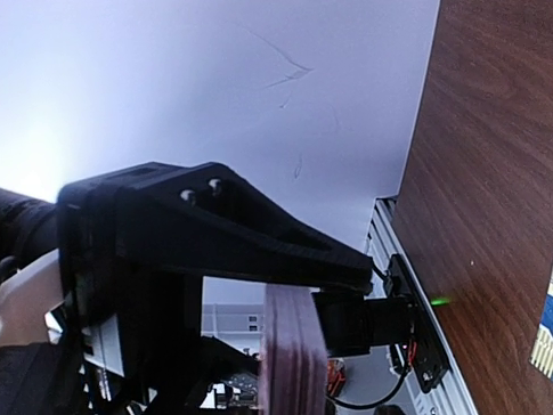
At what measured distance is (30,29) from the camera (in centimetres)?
42.9

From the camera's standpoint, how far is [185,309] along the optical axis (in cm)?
16.8

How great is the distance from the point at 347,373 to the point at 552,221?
0.655m

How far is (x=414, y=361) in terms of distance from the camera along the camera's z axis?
44.5cm

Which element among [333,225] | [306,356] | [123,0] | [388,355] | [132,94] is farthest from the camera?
[333,225]

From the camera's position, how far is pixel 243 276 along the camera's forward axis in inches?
4.40

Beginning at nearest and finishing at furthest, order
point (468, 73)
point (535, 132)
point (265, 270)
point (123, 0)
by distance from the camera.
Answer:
point (265, 270) < point (535, 132) < point (468, 73) < point (123, 0)

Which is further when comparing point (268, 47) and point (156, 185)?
point (268, 47)

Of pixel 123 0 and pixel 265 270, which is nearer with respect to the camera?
pixel 265 270

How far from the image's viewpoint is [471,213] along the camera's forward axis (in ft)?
1.154

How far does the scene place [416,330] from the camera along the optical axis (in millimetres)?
445

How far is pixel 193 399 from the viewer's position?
0.467 feet

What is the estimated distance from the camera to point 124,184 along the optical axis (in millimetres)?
111

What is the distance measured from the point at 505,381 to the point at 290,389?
295 millimetres

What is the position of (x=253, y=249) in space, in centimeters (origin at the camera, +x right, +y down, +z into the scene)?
(-0.7, 1.2, 11.0)

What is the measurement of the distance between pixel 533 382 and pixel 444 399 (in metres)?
0.161

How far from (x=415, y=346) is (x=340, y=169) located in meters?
0.287

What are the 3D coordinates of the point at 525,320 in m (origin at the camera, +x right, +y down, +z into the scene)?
(0.202, 0.093, 0.261)

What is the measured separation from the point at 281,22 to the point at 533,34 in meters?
0.307

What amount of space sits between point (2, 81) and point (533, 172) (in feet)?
2.218

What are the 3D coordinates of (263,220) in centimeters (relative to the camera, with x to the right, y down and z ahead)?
(-0.5, 0.5, 14.5)

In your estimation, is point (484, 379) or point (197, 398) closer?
point (197, 398)

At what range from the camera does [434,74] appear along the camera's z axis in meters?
0.420
